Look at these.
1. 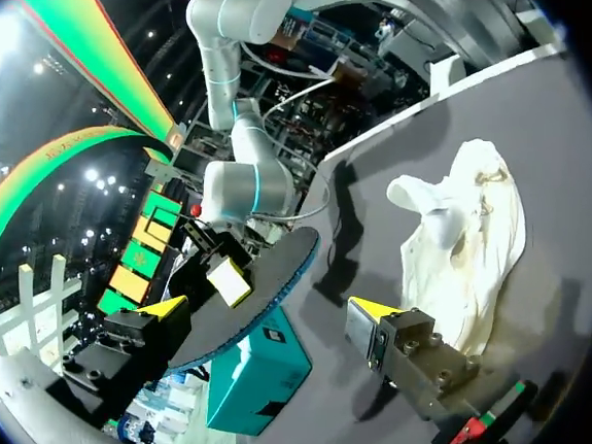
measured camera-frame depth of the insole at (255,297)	138 mm
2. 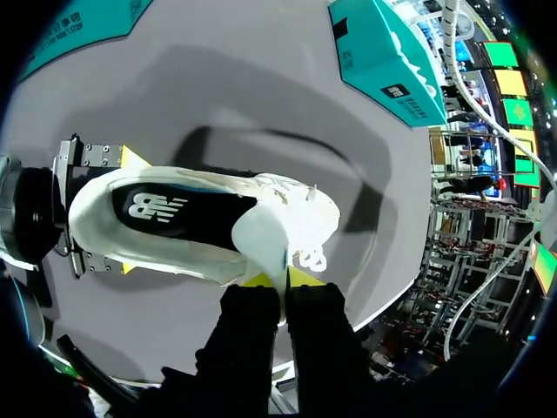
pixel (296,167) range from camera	265 mm
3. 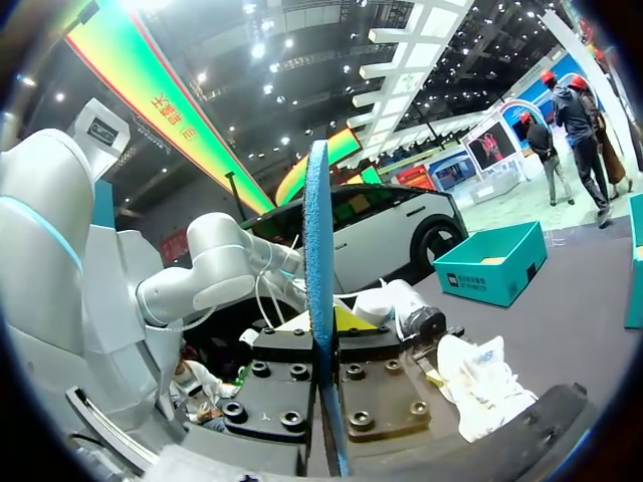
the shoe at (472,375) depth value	211 mm
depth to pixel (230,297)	390 mm
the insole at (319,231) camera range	85 mm
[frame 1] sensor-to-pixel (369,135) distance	631 mm
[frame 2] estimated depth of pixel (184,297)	199 mm
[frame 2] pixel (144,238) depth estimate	142 mm
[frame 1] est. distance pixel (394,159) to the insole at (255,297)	449 mm
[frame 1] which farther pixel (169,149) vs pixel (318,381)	pixel (169,149)
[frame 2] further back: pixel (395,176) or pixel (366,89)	pixel (395,176)
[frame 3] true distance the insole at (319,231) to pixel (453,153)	8426 mm
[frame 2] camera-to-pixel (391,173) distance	401 mm
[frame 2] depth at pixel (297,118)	259 mm
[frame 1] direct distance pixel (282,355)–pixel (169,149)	6213 mm
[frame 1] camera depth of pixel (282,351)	403 mm
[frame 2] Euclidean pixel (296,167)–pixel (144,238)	216 mm
